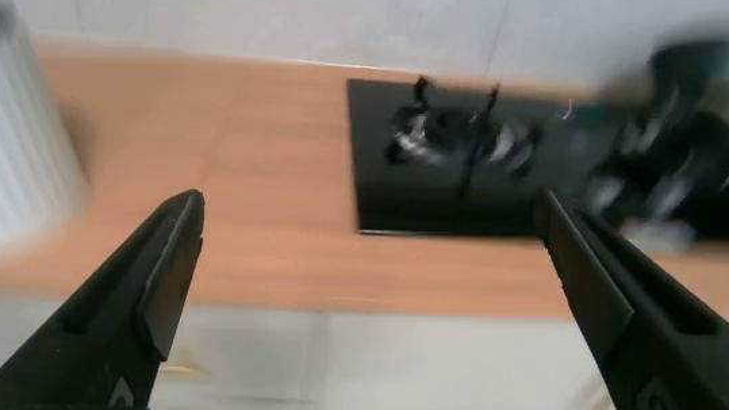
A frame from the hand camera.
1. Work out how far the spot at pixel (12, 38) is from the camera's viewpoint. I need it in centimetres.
35.1 cm
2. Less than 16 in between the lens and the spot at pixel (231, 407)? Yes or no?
No
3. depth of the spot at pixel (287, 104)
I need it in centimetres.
70.6 cm
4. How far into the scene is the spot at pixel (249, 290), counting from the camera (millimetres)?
410 mm
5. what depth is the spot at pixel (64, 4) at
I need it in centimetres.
77.2 cm
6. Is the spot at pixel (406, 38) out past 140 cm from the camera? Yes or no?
No
